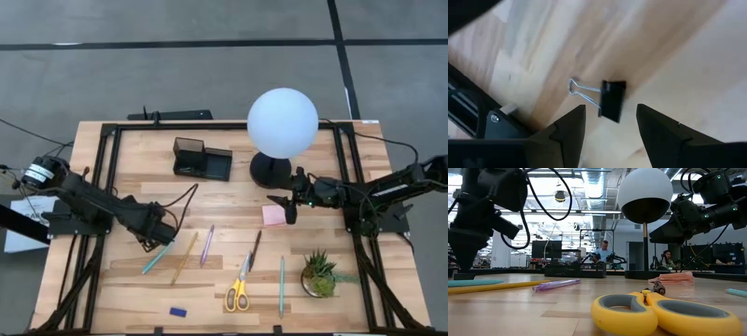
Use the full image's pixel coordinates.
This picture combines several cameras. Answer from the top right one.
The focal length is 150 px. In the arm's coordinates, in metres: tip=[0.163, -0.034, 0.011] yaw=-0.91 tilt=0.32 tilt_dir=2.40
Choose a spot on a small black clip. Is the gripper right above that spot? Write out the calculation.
Small black clip: pixel (611, 101)
Spot straight below the gripper: (618, 99)
Gap right in the picture: about -0.006 m
Gap up in the picture: about -0.003 m
Picture right, in the arm's axes = (cos(yaw), sin(yaw)) = (cos(-0.91), sin(-0.91)) = (0.614, -0.790)
Picture up, in the arm's axes = (-sin(yaw), cos(yaw)) = (0.790, 0.614)
Move = gap right * picture right + gap up * picture up = -0.006 * (0.614, -0.790) + (-0.003) * (0.790, 0.614) = (-0.006, 0.003) m
New position = tip + move = (0.163, -0.034) + (-0.006, 0.003) = (0.157, -0.031) m
Length of the move = sqrt((-0.006)^2 + 0.003^2) = 0.007 m
Lined up (within 0.02 m)? 0.007 < 0.02, so yes
